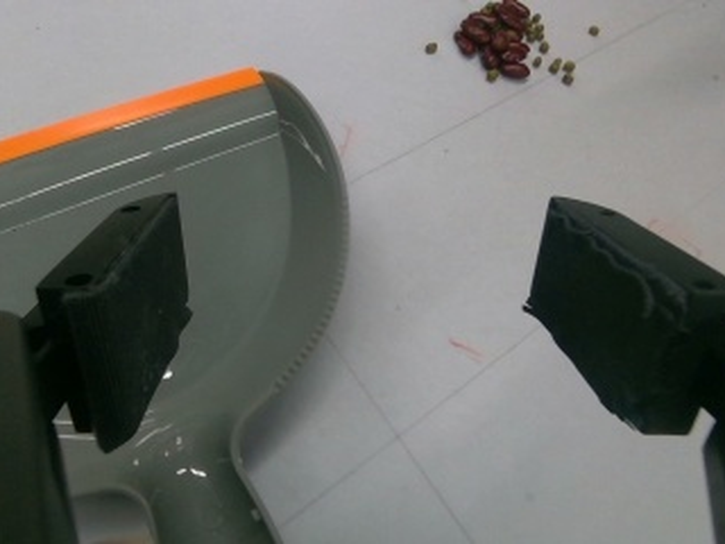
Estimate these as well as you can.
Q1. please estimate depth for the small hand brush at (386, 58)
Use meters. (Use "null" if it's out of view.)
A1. null

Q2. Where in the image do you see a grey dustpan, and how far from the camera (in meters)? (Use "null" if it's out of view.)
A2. (80, 216), 0.180 m

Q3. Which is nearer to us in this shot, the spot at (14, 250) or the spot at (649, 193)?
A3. spot at (14, 250)

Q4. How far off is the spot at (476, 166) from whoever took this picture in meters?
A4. 0.222

